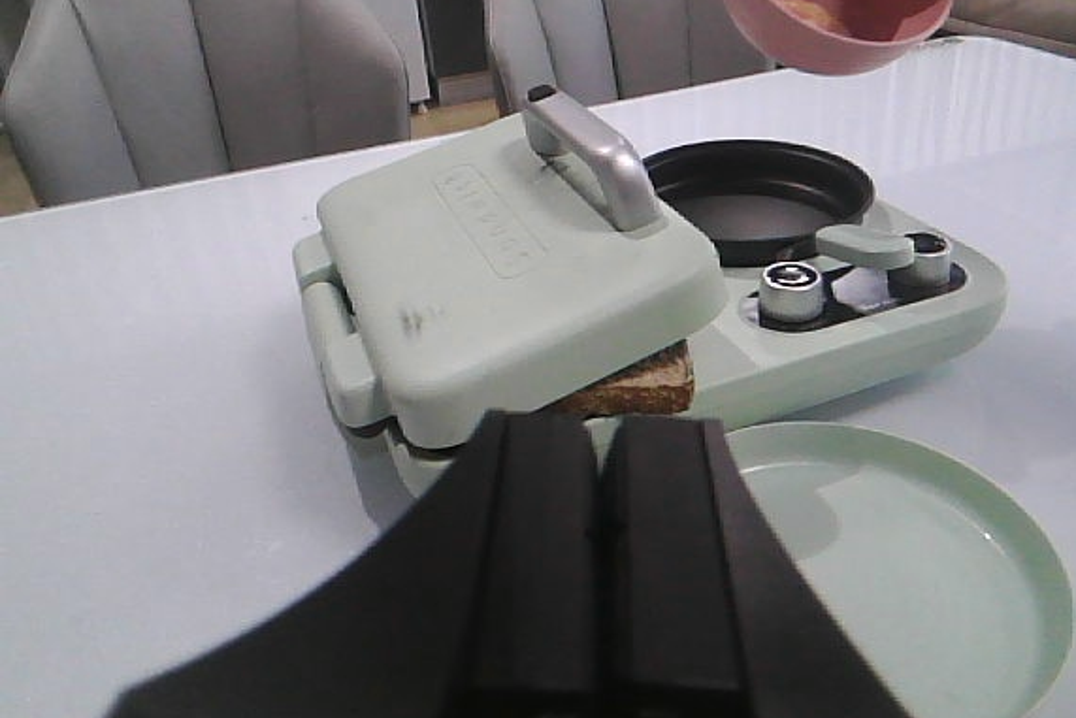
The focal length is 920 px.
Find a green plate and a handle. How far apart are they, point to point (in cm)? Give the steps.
Green plate: at (935, 571), depth ≈ 40.1 cm
Handle: at (558, 123), depth ≈ 48.3 cm
Difference in the image plane ≈ 26.6 cm
Depth difference = 48.3 - 40.1 = 8.2 cm
Distance = sqrt(difference in the image plane^2 + depth difference^2) = sqrt(26.6^2 + 8.2^2) = 27.8 cm
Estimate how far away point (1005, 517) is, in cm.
41.1
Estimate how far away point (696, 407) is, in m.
0.441
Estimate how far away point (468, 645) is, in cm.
7.2
